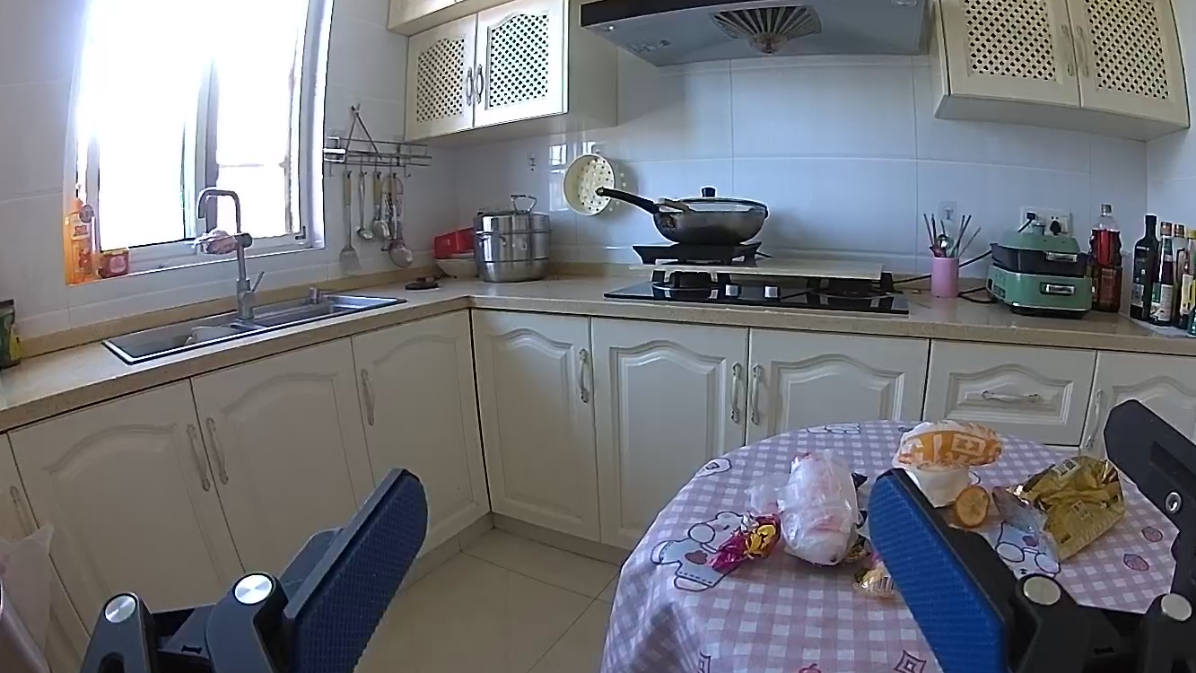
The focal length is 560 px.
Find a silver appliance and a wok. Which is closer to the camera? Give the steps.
Silver appliance: pixel (510, 241), depth ≈ 183.5 cm
Wok: pixel (709, 217), depth ≈ 146.0 cm
Depths: 146.0 < 183.5
Closer: wok
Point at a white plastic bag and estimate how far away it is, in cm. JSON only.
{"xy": [818, 496], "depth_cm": 44.2}
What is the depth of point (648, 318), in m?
1.326
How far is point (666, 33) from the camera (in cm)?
145.0
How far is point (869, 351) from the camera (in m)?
1.125
